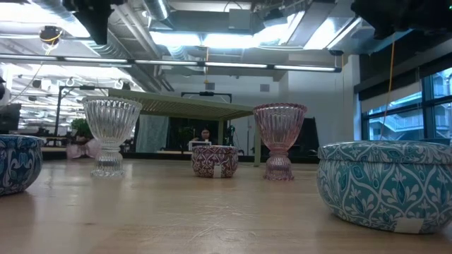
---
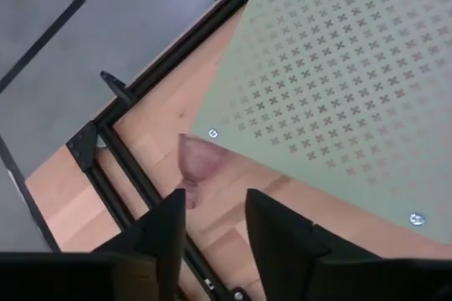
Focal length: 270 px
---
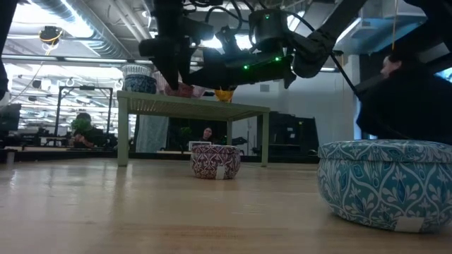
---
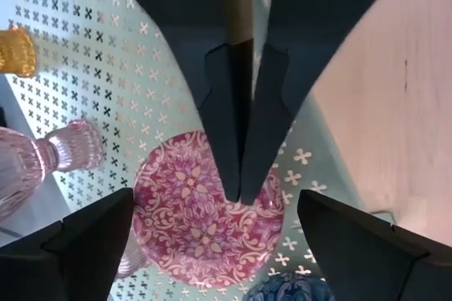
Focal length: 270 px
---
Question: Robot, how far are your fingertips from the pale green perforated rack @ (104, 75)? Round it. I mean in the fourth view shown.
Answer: 13 centimeters.

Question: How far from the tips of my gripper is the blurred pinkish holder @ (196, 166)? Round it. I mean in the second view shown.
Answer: 29 centimeters.

